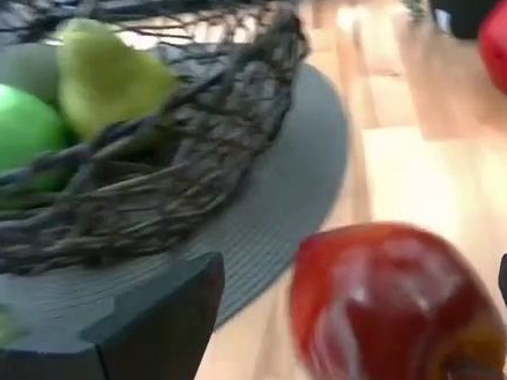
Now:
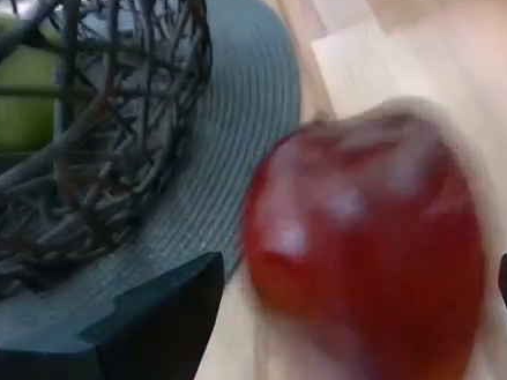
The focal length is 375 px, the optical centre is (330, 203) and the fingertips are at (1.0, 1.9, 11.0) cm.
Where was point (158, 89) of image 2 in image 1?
[232, 136]
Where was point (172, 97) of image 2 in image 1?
[243, 144]
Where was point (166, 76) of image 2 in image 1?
[243, 127]
